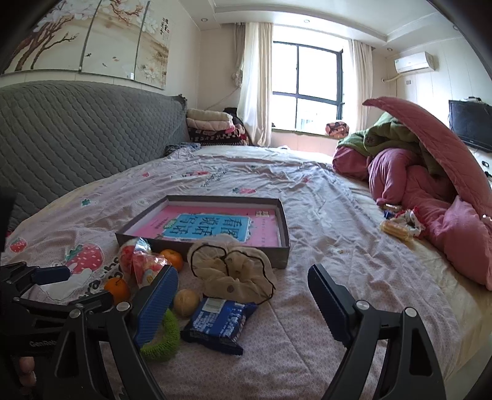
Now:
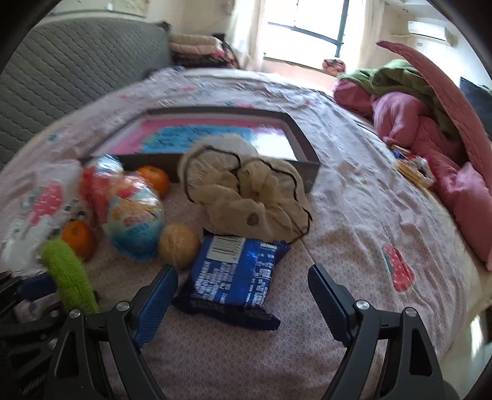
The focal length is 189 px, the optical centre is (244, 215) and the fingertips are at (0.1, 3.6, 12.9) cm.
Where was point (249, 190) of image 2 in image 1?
[233, 270]
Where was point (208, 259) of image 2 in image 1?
[203, 310]
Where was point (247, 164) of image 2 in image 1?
[231, 254]
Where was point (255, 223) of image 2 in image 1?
[232, 291]
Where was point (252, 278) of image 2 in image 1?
[226, 321]
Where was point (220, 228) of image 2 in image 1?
[212, 293]
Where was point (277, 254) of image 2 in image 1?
[244, 309]
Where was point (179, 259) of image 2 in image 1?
[185, 310]
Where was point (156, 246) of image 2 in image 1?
[172, 301]
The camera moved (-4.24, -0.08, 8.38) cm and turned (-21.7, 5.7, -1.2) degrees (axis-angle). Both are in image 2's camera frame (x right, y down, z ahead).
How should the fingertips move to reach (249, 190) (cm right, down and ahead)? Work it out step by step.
In image 1: (233, 270)
Lens distortion: small
Corrected for the turn = (233, 270) rotated by (21.7, -5.7, 1.2) degrees = (214, 197)
Disparity in x = 214 - 249 = -35 px
Pixels from centre = 214 - 244 = -30 px
Depth = (focal length × move right - pixels from centre × move ahead) / disparity = (189 × (-4.24) - (-30) × 8.38) / (-35) = (-801.36 - (-251.4)) / (-35) = -549.96 / (-35) = 15.7 cm
Right of the camera = (x - centre x) × depth / focal length = (249 - 244) × 15.7 / 189 = 0.4 cm
Down from the camera = (y - centre y) × depth / focal length = (190 - 215) × 15.7 / 189 = -2.1 cm
From the fingertips = (right, down, depth) - fingertips = (0.4, -2.1, 15.7) - (0.1, 3.6, 12.9) = (0.3, -5.7, 2.8) cm
Between the fingers? no
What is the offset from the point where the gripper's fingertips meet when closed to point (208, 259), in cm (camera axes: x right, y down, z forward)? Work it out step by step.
In image 1: (203, 310)
Lens distortion: too large to triangulate
Depth by eye ≈ 12.1 cm
Right of the camera = (x - centre x) × depth / focal length = (208 - 244) × 12.1 / 189 = -2.3 cm
Down from the camera = (y - centre y) × depth / focal length = (259 - 215) × 12.1 / 189 = 2.8 cm
From the fingertips = (right, down, depth) - fingertips = (-2.3, 2.8, 12.1) - (0.1, 3.6, 12.9) = (-2.4, -0.8, -0.8) cm
Between the fingers? maybe
